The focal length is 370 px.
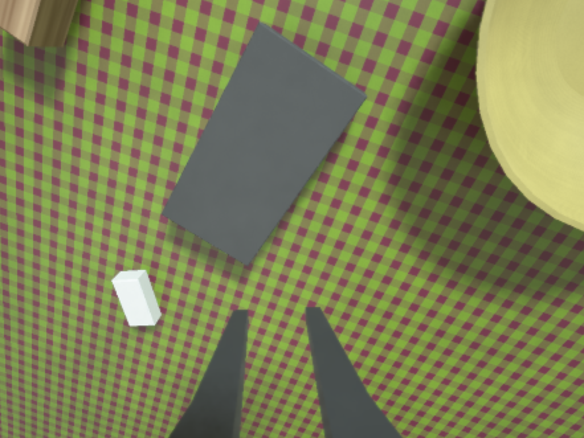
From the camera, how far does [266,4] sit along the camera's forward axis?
8.55 inches

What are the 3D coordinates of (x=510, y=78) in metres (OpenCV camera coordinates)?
(0.115, -0.074, 0.207)

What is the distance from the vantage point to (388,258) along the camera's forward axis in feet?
0.90

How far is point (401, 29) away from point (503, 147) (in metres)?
0.09

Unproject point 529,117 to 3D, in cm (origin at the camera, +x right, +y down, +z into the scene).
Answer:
(12.9, -5.5, 21.5)

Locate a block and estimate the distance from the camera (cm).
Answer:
(137,298), 29.2 cm

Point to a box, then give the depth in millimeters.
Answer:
(261, 144), 222 millimeters

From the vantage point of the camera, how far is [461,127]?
9.26 inches

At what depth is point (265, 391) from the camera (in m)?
0.34

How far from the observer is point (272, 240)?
0.28 meters

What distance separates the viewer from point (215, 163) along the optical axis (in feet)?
0.75

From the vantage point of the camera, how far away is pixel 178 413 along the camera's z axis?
0.37 meters

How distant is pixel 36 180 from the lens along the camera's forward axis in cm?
27.6
